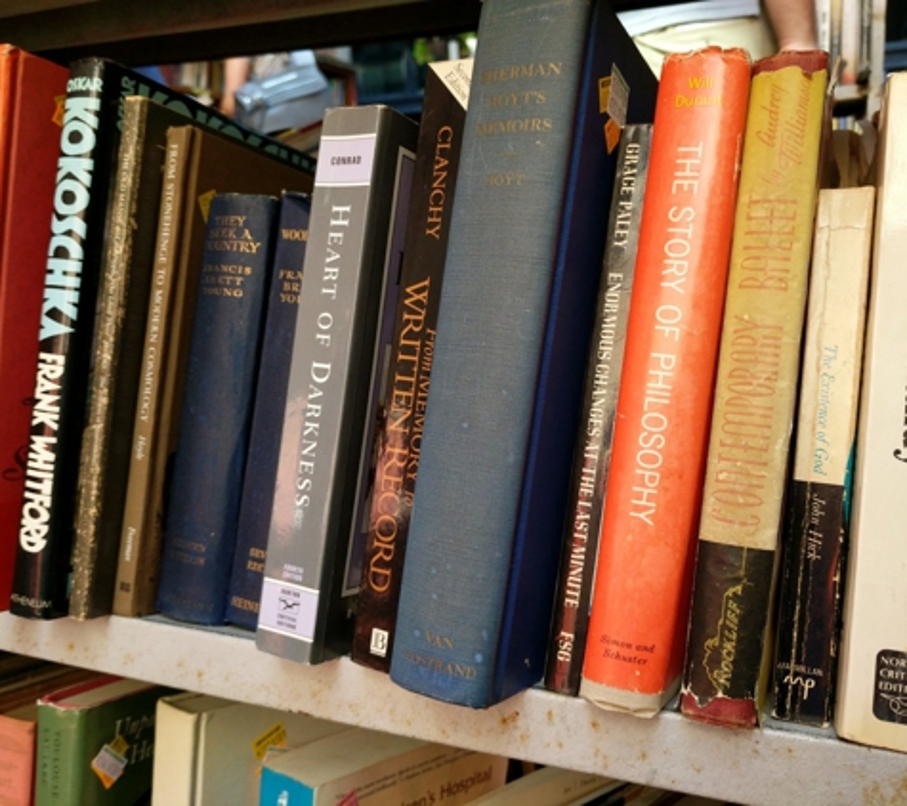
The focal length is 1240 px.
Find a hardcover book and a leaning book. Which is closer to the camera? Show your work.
Hardcover book: at (755, 394), depth ≈ 41.5 cm
Leaning book: at (79, 314), depth ≈ 50.2 cm
Comparison: 41.5 < 50.2
Closer: hardcover book
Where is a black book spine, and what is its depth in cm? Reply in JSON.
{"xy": [596, 417], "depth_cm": 44.4}
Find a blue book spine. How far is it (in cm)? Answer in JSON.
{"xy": [270, 411], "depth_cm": 49.6}
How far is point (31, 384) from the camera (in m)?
0.517
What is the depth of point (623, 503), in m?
0.424
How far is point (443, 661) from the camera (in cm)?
43.0
